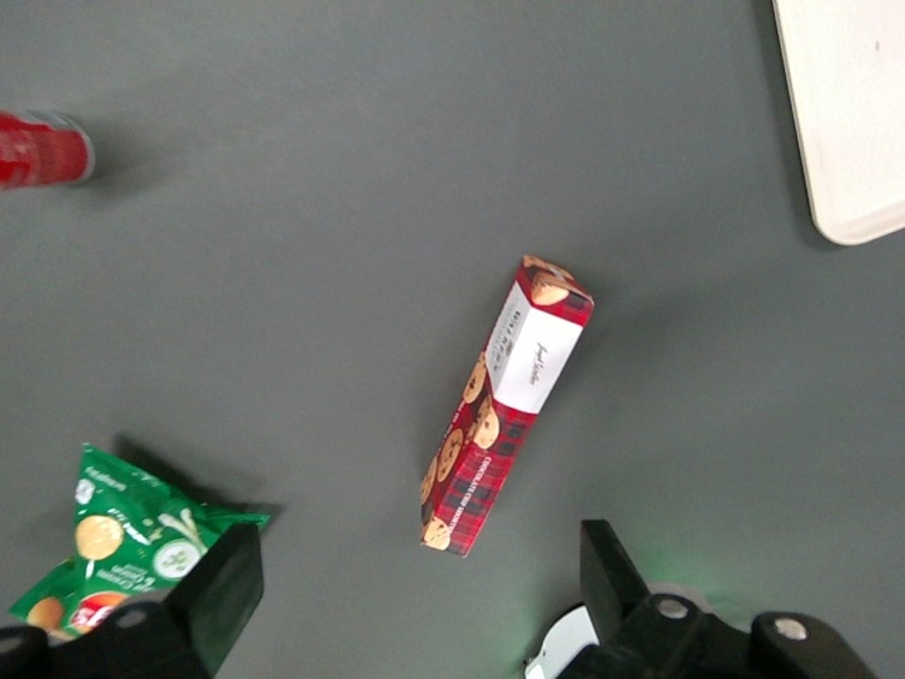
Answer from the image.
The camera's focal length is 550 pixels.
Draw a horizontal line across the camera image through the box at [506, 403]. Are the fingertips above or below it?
The fingertips appear below the box at [506, 403] in the camera image.
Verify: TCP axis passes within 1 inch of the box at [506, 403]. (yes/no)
No.
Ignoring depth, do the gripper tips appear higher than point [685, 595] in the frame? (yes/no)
Yes.
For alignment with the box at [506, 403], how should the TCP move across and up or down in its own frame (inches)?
2 inches right, 1 inch down.
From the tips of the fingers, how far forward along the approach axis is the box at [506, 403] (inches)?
9 inches.
